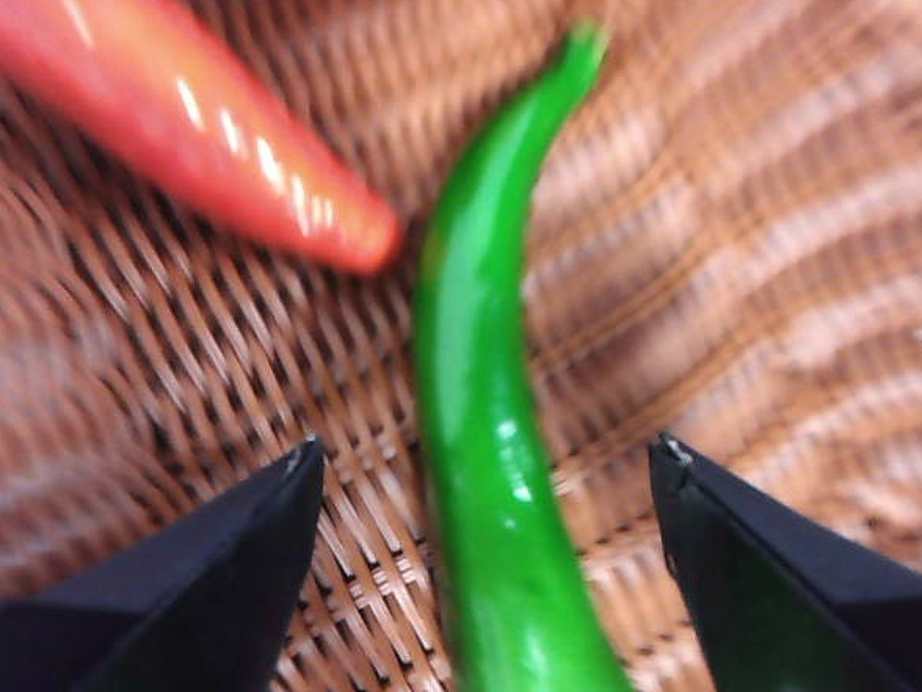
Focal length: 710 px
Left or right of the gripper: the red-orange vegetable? Left
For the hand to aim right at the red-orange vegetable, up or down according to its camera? Up
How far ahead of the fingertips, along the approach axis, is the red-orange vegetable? 2 cm
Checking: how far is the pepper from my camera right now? 14 cm
